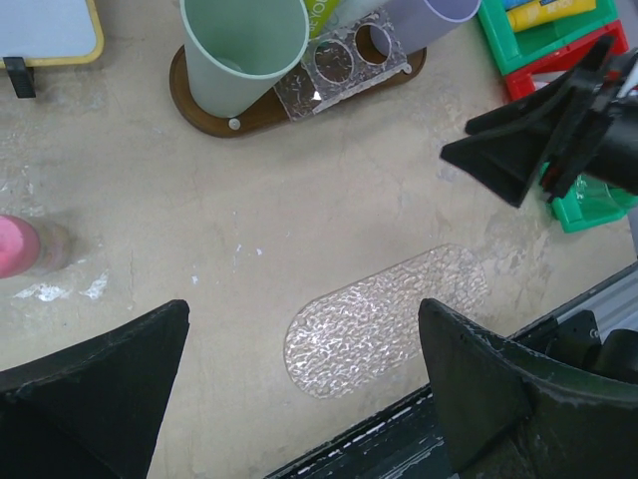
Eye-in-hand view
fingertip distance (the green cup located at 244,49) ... 11.6 inches
